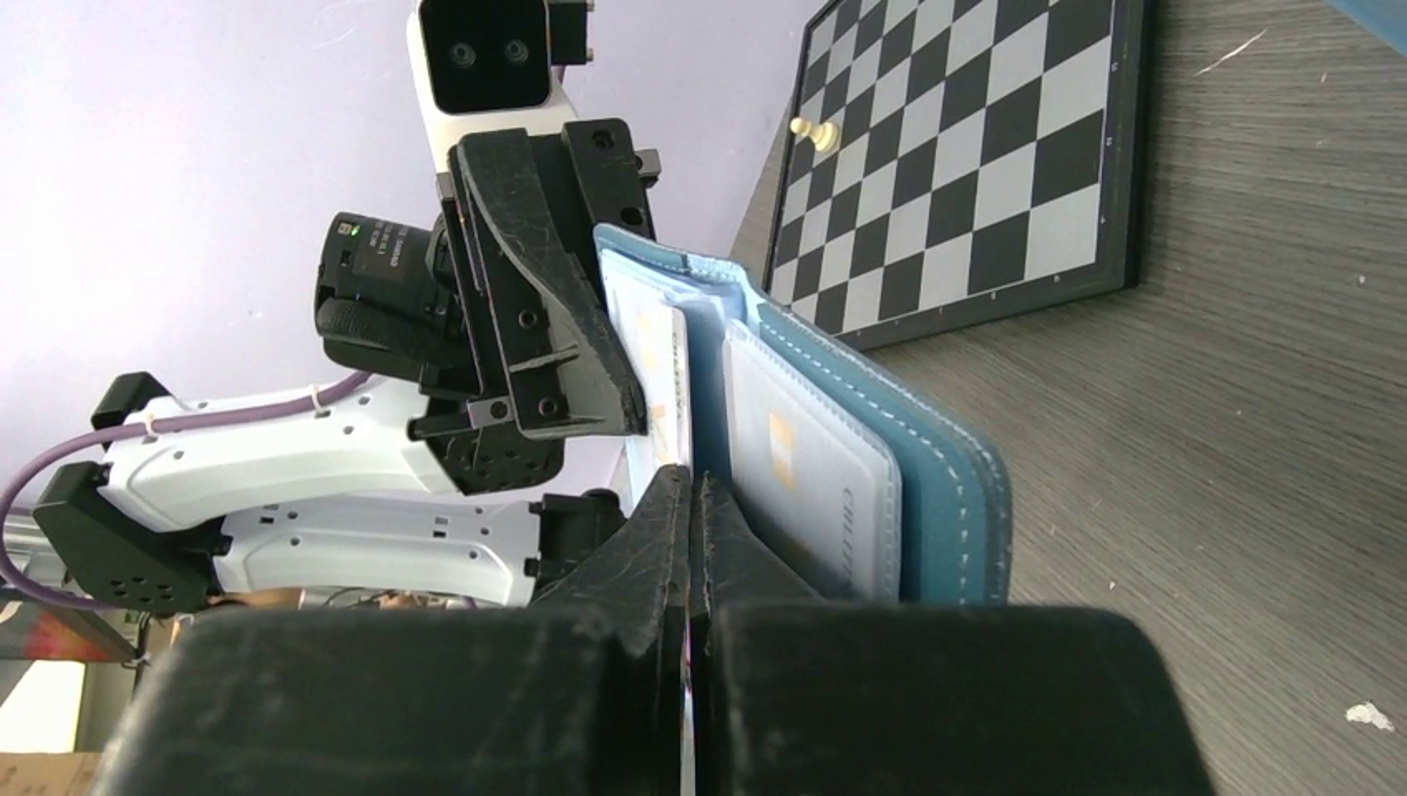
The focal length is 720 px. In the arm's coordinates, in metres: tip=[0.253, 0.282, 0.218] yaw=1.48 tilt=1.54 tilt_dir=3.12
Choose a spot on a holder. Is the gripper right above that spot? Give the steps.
Holder: pixel (953, 498)
Where the gripper would land: (1266, 627)
Error right in the image ~ 0.070 m (as if seen from straight overhead; perspective puts the point's pixel left of the landing spot)
Error up in the image ~ -0.037 m (as if seen from straight overhead; perspective puts the point's pixel above the landing spot)
Image right, in the arm's axes = (cos(yaw), sin(yaw)) = (cos(1.48), sin(1.48)) = (0.091, 0.996)
Image up, in the arm's axes = (-sin(yaw), cos(yaw)) = (-0.996, 0.091)
Move = error right * image right + error up * image up = 0.070 * (0.091, 0.996) + (-0.037) * (-0.996, 0.091) = (0.043, 0.066) m
Goal = tip + move = (0.253, 0.282) + (0.043, 0.066) = (0.296, 0.348) m
Distance to move = sqrt(0.043**2 + 0.066**2) = 0.079 m
Lined up (within 0.02 m)? 0.079 >= 0.02, so no
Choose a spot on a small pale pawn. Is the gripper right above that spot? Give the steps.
Small pale pawn: pixel (825, 136)
Where the gripper would land: (1266, 627)
Error right in the image ~ -0.120 m
Error up in the image ~ 0.384 m
Image right, in the arm's axes = (cos(yaw), sin(yaw)) = (cos(1.48), sin(1.48)) = (0.091, 0.996)
Image up, in the arm's axes = (-sin(yaw), cos(yaw)) = (-0.996, 0.091)
Move = error right * image right + error up * image up = -0.120 * (0.091, 0.996) + 0.384 * (-0.996, 0.091) = (-0.393, -0.085) m
Goal = tip + move = (0.253, 0.282) + (-0.393, -0.085) = (-0.140, 0.197) m
Distance to move = sqrt((-0.393)**2 + (-0.085)**2) = 0.402 m
Lined up (within 0.02 m)? 0.402 >= 0.02, so no
